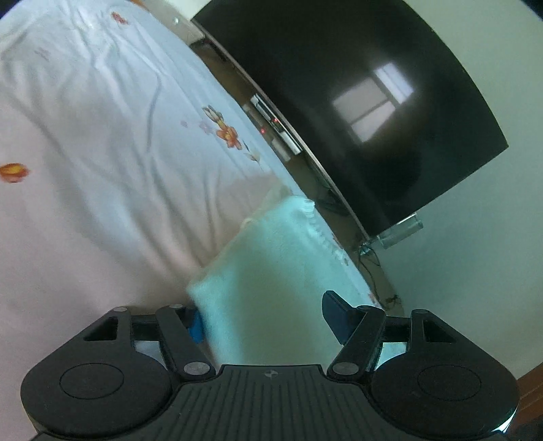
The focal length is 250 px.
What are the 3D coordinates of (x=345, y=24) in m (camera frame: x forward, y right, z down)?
(0.635, 0.258, -0.740)

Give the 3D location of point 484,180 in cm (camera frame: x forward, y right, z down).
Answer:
(84.7, 98.1, -24.9)

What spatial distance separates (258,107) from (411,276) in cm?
100.9

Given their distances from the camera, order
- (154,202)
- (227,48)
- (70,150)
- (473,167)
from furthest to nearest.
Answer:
1. (227,48)
2. (473,167)
3. (154,202)
4. (70,150)

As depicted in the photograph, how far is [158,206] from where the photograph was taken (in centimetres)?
13.5

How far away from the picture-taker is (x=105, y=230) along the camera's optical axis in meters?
0.097

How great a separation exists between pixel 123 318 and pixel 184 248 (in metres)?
0.063

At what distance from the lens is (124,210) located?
11.2 centimetres

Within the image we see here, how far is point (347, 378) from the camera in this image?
0.058 metres

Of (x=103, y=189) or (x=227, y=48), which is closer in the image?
(x=103, y=189)

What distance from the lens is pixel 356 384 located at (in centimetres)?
5.5

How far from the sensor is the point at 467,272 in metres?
0.989

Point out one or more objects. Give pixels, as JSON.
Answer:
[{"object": "pale garment", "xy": [271, 298]}]

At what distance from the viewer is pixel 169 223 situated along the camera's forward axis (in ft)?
0.448

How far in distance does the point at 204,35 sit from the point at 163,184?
41.00 inches

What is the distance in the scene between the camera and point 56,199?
8.0cm

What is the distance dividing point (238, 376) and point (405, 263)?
1212 mm

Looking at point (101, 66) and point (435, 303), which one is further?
point (435, 303)
